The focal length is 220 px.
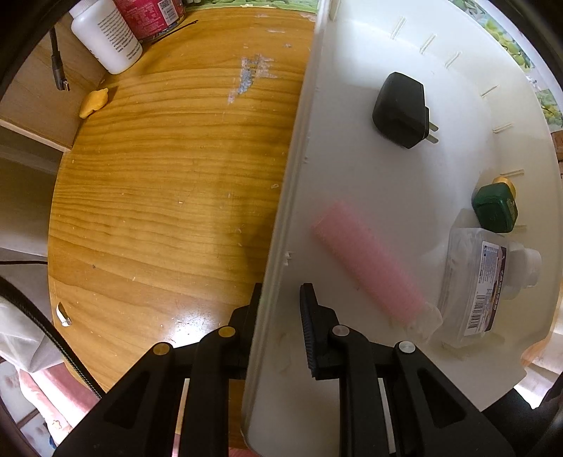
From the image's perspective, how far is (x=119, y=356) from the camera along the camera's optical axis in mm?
215

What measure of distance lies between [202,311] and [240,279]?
0.195ft

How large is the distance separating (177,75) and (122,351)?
1.305 ft

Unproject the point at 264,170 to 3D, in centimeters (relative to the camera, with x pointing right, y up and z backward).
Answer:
(-1.8, 7.0, -22.7)

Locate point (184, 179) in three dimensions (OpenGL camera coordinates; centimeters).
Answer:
(-10.8, 6.3, -22.2)

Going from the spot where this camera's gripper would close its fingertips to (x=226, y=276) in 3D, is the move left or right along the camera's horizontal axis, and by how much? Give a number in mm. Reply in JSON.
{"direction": "left", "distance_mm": 59}

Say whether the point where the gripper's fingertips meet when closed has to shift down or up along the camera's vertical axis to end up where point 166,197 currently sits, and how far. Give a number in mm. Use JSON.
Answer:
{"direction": "up", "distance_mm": 79}

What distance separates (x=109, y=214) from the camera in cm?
21.6

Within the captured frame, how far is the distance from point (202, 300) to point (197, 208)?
101 mm

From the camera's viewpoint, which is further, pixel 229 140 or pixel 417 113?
pixel 229 140

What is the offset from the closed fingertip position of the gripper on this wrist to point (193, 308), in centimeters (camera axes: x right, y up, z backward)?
(-9.9, -4.8, -9.2)

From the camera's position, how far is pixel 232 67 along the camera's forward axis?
8.70 inches

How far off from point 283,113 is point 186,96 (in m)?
0.130

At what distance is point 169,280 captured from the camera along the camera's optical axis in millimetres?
221

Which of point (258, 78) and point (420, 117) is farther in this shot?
point (258, 78)

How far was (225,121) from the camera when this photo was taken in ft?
0.731

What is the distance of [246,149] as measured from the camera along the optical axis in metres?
0.225

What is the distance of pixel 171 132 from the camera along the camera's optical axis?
0.219 metres

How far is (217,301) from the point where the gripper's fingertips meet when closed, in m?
0.123

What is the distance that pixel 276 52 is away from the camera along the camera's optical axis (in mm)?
224

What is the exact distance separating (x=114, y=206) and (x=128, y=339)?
17.9cm

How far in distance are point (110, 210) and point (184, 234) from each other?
4.69 inches

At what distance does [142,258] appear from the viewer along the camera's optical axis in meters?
0.219

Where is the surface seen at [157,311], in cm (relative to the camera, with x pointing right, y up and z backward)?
(-15.0, -9.2, -22.0)

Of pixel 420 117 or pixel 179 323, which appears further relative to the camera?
pixel 179 323
